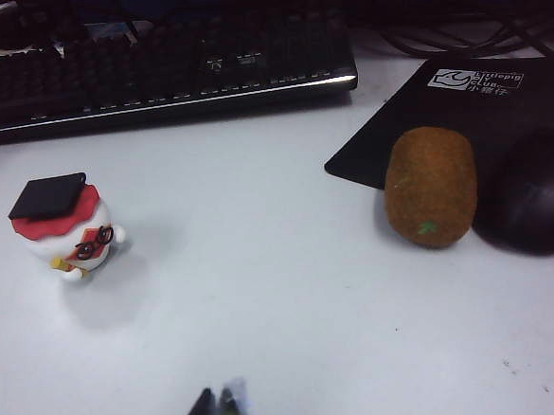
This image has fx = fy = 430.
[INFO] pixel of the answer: can't see any answer
